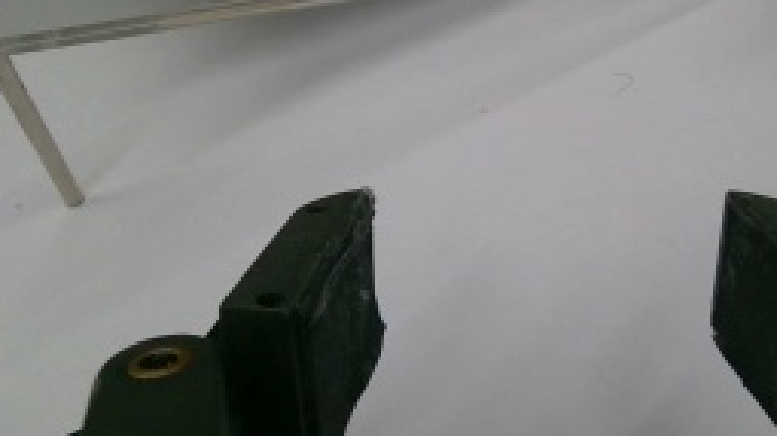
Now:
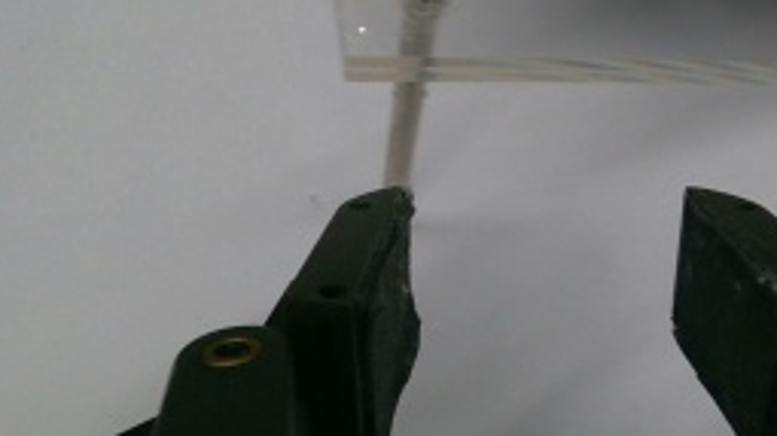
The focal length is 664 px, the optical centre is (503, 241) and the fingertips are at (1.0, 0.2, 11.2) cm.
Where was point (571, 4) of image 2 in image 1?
[123, 4]
